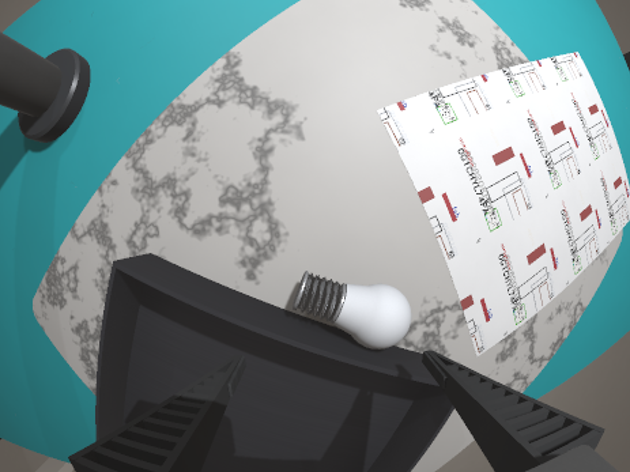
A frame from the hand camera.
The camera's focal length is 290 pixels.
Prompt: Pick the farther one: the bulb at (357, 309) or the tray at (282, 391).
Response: the tray

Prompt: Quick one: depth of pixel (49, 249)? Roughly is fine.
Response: 18cm

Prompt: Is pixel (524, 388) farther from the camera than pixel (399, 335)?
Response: yes

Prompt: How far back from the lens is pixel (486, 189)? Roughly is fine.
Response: 20cm

